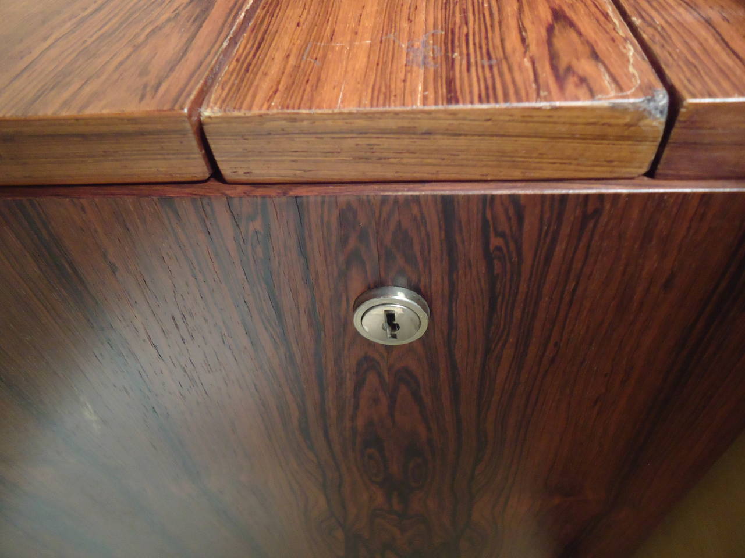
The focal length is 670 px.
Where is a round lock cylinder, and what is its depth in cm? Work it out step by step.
Pixel: (391, 315)
Edges: (354, 313), (428, 317)
Size in pixels = √((428 - 354)² + (317 - 313)²) = 74 px
Real size ≈ 2.0 cm
Distance from the camera = focal length × real size / size in pixels = 670 × 2.0 / 74 = 18.1 cm
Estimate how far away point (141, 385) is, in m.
0.22
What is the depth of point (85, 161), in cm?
16.3
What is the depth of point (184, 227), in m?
0.17
